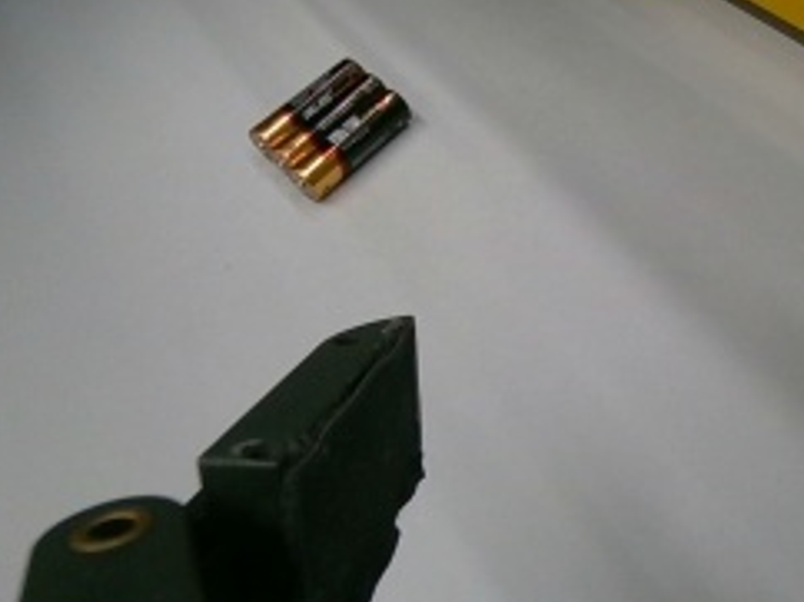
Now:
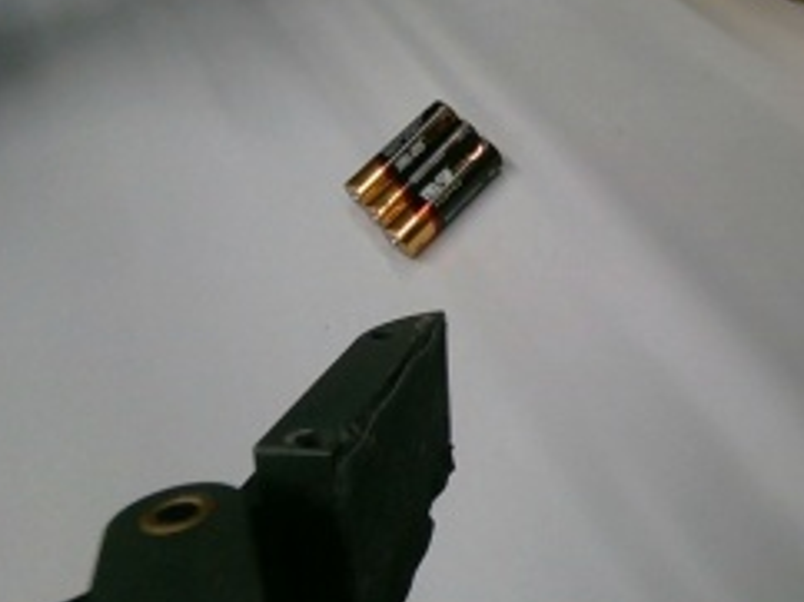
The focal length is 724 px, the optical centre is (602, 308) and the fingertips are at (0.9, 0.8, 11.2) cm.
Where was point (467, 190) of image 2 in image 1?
[375, 138]
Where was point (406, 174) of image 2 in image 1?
[313, 122]
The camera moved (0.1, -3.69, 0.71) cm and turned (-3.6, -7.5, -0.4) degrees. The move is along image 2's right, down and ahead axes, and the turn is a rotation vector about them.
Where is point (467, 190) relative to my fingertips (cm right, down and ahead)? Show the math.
Same point in image 1: (375, 138)
Lens distortion: small
Corrected for the turn = (375, 138) rotated by (3.6, 7.5, 0.4) degrees = (474, 94)
Parallax in y = 94 − 190 = -96 px
Pixels from centre = 94 − 308 = -214 px
Depth = (focal length × move down − pixels from centre × move ahead) ÷ parallax = (724 × (-3.69) − (-214) × 0.71) ÷ (-96) = (-2671.56 − (-151.94)) ÷ (-96) = -2519.62 ÷ (-96) = 26.2 cm
Right of the camera = (x − centre x) × depth ÷ focal length = (467 − 602) × 26.2 ÷ 724 = -4.9 cm
Down from the camera = (y − centre y) × depth ÷ focal length = (190 − 308) × 26.2 ÷ 724 = -4.3 cm
Offset = (right, down, depth) − fingertips = (-4.9, -4.3, 26.2) − (0.9, 0.8, 11.2) = (-5.8, -5.1, 15.0) cm
Is that point where the fingertips would close? no
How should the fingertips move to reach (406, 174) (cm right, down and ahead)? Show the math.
Same point in image 1: (313, 122)
Lens distortion: small
Corrected for the turn = (313, 122) rotated by (3.6, 7.5, 0.4) degrees = (415, 80)
Parallax in y = 80 − 174 = -94 px
Pixels from centre = 80 − 308 = -228 px
Depth = (focal length × move down − pixels from centre × move ahead) ÷ parallax = (724 × (-3.69) − (-228) × 0.71) ÷ (-94) = (-2671.56 − (-161.88)) ÷ (-94) = -2509.68 ÷ (-94) = 26.7 cm
Right of the camera = (x − centre x) × depth ÷ focal length = (406 − 602) × 26.7 ÷ 724 = -7.2 cm
Down from the camera = (y − centre y) × depth ÷ focal length = (174 − 308) × 26.7 ÷ 724 = -4.9 cm
Offset = (right, down, depth) − fingertips = (-7.2, -4.9, 26.7) − (0.9, 0.8, 11.2) = (-8.1, -5.7, 15.5) cm
Is that point where the fingertips would close? no
